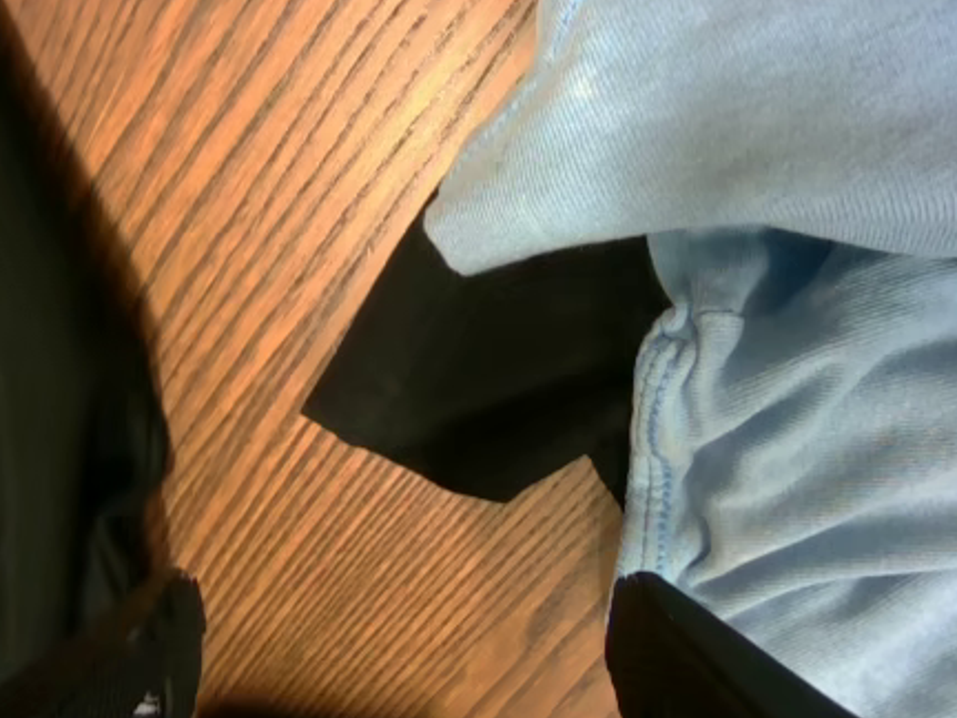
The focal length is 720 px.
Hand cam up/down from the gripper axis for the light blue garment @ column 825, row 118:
Up.
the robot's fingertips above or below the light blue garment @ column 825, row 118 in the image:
Below.
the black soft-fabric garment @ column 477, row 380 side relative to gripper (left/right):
Right.
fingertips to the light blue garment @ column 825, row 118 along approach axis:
2.5 cm.
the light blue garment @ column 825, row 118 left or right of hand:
Right.
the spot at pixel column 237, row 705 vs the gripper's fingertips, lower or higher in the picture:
Lower.
